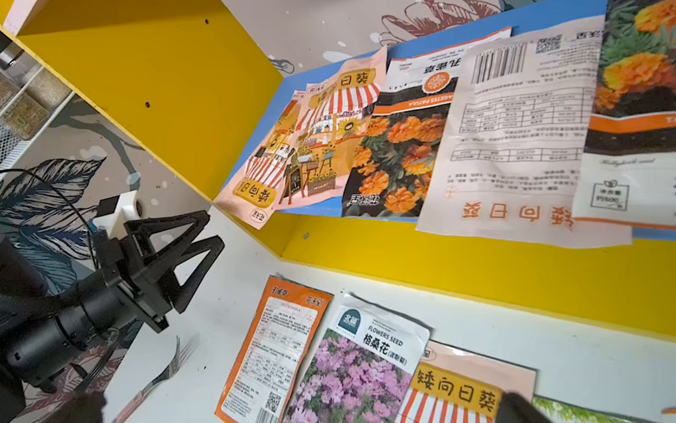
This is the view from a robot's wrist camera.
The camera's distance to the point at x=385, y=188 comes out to 32.4 cm.
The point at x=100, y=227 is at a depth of 38.2 cm.
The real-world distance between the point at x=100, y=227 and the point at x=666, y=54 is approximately 46.1 cm.
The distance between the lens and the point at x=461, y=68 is 34.3 cm.
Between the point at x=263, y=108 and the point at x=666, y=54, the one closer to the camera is the point at x=666, y=54.
